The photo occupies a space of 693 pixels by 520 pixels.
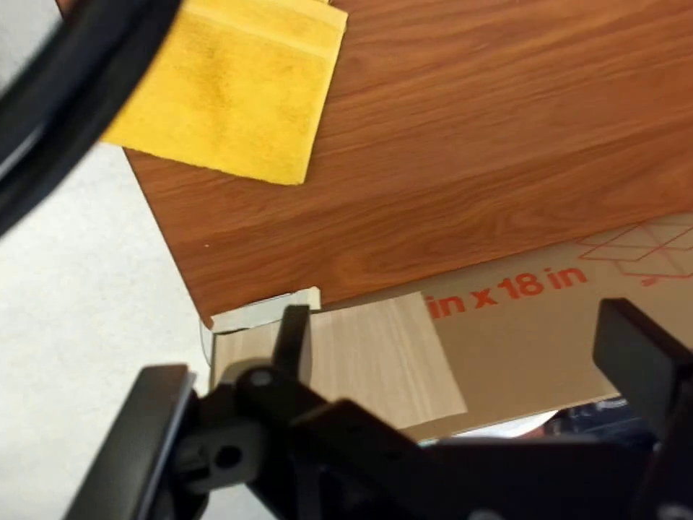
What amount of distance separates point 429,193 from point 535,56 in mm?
141

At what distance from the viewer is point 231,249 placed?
0.487 metres

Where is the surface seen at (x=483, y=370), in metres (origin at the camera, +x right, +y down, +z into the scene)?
(0.116, 0.093, 0.443)

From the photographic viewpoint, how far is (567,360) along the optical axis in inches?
17.03

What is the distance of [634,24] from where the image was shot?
42.3cm

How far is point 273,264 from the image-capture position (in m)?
0.497

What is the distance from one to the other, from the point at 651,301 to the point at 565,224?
102mm

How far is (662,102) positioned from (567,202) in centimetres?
11.5

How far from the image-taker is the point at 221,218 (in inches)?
18.60

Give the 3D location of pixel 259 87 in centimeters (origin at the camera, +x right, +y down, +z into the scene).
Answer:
(-6.6, -13.2, 41.0)

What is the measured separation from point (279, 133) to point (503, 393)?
277 mm

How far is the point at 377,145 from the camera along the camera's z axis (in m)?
0.454

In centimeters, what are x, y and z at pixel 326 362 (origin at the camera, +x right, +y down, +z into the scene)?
(-1.8, 9.3, 48.3)

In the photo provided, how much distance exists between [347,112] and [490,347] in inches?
9.25

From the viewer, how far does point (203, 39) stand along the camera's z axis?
391 mm

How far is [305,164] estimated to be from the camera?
438 mm

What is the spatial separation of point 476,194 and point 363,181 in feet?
0.347

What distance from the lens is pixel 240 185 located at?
1.509 ft
